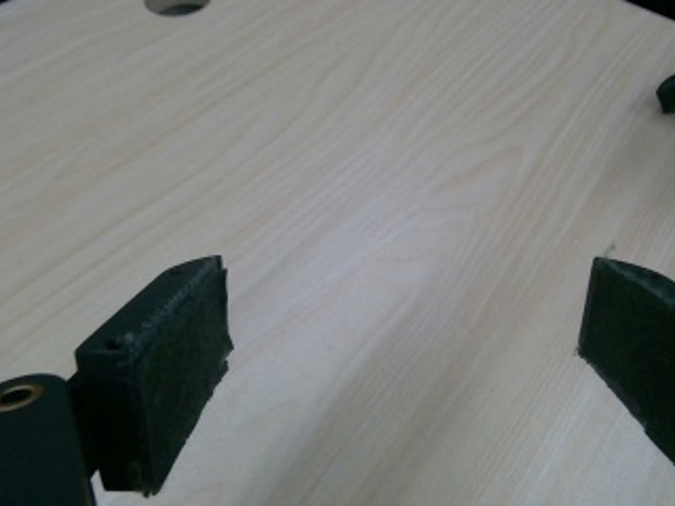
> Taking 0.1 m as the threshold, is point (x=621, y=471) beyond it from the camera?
yes
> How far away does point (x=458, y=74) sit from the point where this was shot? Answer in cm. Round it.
Roughly 31 cm from the viewpoint.
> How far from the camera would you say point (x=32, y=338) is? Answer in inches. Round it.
Looks like 8 in.
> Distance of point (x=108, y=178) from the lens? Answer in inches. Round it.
About 10 in.
